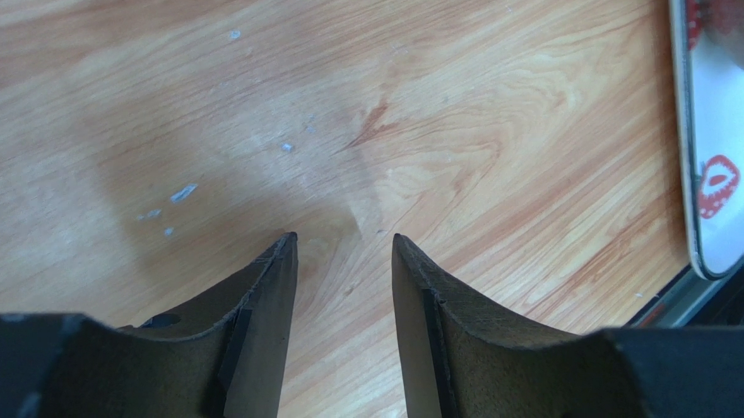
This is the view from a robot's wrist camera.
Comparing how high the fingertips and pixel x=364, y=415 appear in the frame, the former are higher.
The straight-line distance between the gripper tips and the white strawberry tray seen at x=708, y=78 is 27.8 centimetres.
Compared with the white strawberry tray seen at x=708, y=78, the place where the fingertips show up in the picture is lower.
